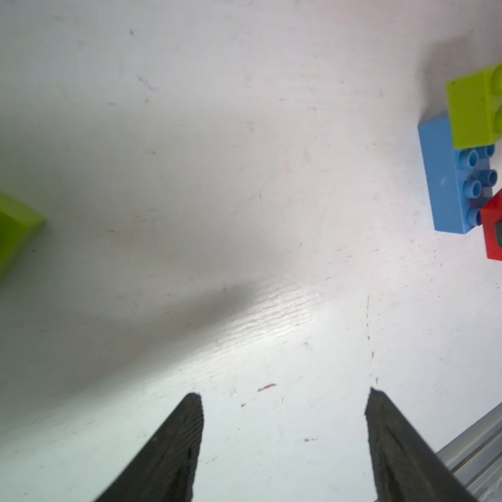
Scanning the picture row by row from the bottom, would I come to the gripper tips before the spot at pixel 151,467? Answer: no
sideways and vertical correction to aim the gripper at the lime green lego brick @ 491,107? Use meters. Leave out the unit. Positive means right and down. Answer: (+0.094, -0.084)
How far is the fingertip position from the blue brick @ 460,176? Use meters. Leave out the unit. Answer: 0.141
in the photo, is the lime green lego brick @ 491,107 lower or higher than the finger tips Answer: higher
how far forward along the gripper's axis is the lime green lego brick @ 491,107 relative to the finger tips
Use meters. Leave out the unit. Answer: 0.081
